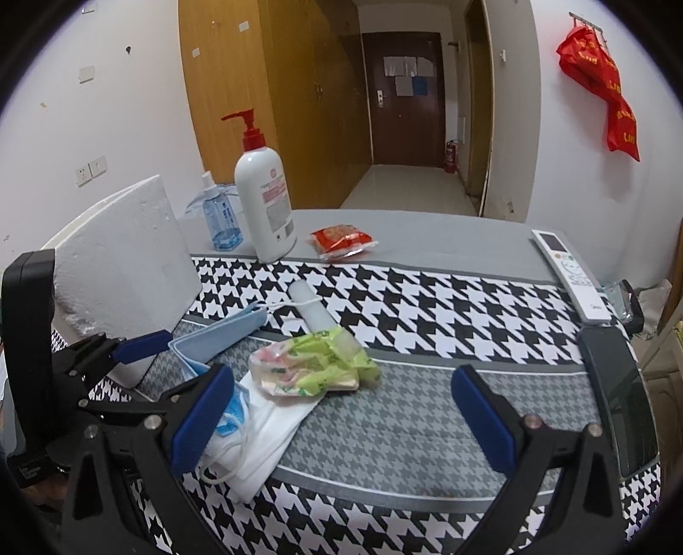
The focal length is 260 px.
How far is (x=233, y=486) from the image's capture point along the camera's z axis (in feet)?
0.418

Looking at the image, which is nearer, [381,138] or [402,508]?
[402,508]

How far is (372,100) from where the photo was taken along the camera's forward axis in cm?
286.1

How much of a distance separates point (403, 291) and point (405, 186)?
9.043 ft

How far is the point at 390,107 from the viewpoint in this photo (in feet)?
9.398

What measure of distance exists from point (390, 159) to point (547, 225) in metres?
2.899

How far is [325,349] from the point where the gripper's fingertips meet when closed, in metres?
0.045

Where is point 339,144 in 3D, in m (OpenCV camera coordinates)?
(-0.027, -1.308, 2.095)

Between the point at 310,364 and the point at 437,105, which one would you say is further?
the point at 437,105

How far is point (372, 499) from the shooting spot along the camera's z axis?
0.125 m

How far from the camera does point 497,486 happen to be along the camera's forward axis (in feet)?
0.370

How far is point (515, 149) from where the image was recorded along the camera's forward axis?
102.3 cm

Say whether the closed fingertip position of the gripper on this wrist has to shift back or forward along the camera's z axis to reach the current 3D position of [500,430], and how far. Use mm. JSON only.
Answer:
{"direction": "back", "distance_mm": 65}

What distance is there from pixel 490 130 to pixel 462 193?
782mm

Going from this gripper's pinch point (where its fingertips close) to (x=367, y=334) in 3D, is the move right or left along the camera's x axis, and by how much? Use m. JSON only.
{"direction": "right", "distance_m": 0.021}

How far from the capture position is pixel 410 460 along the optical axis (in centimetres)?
14.3

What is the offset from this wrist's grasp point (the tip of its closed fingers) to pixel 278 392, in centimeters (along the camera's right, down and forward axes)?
(-4.5, 3.3, 3.6)

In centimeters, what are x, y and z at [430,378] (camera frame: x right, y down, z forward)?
(6.9, 6.9, 19.0)

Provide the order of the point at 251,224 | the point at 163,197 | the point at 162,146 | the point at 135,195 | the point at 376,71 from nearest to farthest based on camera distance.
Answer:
the point at 135,195, the point at 163,197, the point at 251,224, the point at 162,146, the point at 376,71

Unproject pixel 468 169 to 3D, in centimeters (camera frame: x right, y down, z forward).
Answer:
(130.0, -124.9, 226.2)

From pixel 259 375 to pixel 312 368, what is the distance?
0.039 meters

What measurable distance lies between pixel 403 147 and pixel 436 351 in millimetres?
3721

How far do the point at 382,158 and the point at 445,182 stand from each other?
109.8 cm

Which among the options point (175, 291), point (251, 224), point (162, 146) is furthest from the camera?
point (162, 146)

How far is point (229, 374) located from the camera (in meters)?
0.104

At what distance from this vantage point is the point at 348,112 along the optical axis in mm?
2223
